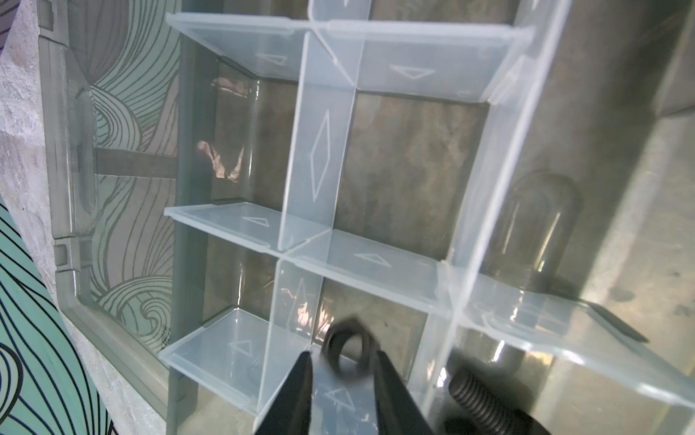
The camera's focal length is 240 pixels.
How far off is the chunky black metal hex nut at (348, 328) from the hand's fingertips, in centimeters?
5.4
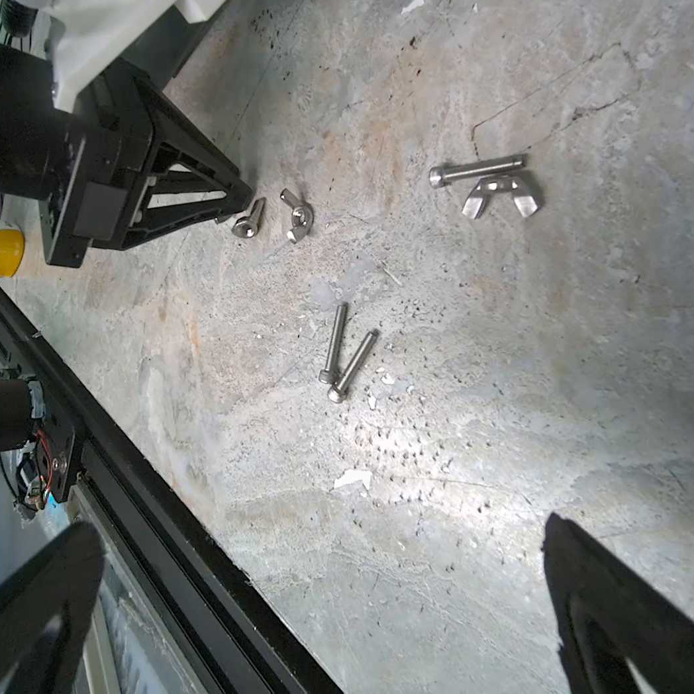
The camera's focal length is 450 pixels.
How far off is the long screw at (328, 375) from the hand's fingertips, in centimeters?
11.8
